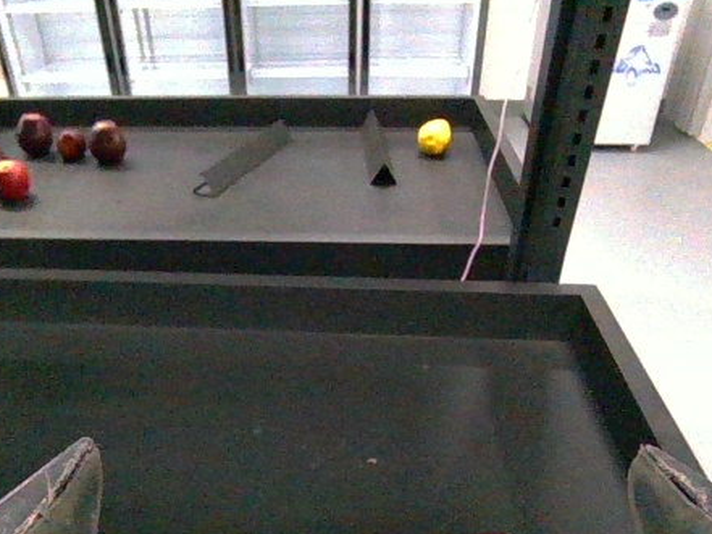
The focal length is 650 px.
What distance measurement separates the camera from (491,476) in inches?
24.31

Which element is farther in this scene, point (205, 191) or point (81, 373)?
point (205, 191)

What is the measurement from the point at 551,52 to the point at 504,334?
329mm

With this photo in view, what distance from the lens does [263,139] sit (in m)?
1.40

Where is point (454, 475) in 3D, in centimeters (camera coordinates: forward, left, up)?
(61.7, -9.5, -20.3)

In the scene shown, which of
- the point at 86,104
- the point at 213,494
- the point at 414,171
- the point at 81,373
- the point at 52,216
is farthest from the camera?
the point at 86,104

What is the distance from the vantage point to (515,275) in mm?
842

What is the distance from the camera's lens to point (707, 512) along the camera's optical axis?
0.08 m

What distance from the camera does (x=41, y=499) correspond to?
0.08m

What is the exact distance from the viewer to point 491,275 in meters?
0.90

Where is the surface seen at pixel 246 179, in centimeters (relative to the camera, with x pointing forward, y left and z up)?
(124.1, 21.2, 16.6)

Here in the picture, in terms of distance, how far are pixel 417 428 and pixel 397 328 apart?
16.8 centimetres

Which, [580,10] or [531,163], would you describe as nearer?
[580,10]

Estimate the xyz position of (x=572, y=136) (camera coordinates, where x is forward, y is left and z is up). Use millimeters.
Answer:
(725, -233, 140)

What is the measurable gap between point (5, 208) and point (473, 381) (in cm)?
87.0

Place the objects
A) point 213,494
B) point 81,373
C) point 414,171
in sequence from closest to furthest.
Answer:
point 213,494 < point 81,373 < point 414,171

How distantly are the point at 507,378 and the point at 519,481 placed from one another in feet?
0.53

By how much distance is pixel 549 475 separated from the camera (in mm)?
624

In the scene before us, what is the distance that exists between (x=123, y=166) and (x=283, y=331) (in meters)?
0.67

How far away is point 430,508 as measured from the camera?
22.69 inches

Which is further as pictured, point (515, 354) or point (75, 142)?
point (75, 142)

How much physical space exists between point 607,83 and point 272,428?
0.50 meters

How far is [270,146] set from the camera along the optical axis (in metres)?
1.38
